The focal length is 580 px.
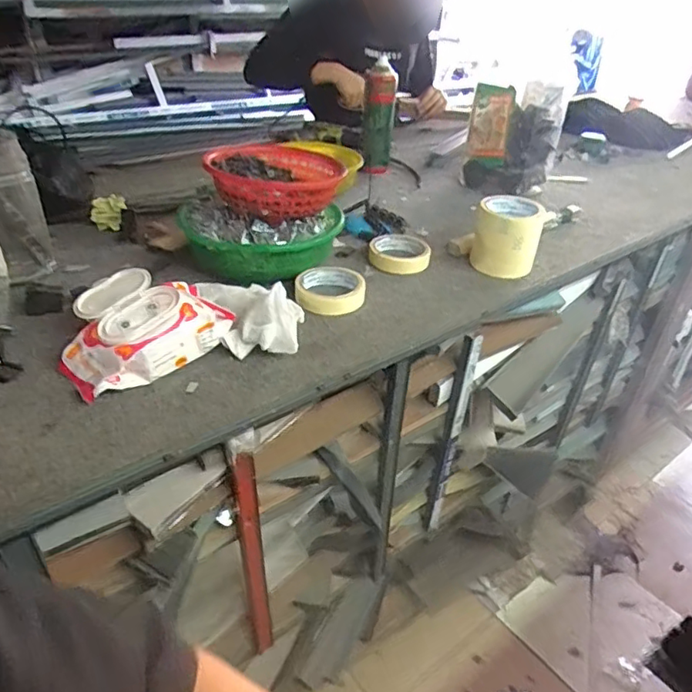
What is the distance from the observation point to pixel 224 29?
77.70 inches

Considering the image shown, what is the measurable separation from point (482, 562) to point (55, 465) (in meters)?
1.159

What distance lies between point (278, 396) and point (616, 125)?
4.490 feet

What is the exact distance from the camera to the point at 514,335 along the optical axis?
1014 mm

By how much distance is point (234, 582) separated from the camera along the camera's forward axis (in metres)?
0.880

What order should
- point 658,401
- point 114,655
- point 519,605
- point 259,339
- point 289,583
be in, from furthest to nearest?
point 658,401, point 519,605, point 289,583, point 259,339, point 114,655

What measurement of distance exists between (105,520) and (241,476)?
16.0 centimetres

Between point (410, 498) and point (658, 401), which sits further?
point (658, 401)

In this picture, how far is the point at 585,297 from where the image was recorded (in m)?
1.170

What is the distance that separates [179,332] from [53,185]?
392mm

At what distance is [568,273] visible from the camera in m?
0.921

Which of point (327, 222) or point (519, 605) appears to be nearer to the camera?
point (327, 222)

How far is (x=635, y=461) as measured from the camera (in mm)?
1976

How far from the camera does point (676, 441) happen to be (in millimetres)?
1974

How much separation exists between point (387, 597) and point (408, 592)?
0.055m

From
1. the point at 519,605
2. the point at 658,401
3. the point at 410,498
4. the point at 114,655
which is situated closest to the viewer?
the point at 114,655

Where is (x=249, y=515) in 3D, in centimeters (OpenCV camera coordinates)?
(-12.7, 22.3, 75.5)

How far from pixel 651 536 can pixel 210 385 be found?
5.426 ft

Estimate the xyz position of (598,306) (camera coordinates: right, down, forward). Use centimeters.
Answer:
(51.6, -8.1, 117.8)

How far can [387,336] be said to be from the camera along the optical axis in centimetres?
72.1

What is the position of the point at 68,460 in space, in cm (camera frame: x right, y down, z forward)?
(-24.5, 10.1, 50.9)

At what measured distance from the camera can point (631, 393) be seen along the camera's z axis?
161.9cm

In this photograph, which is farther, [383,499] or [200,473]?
[383,499]
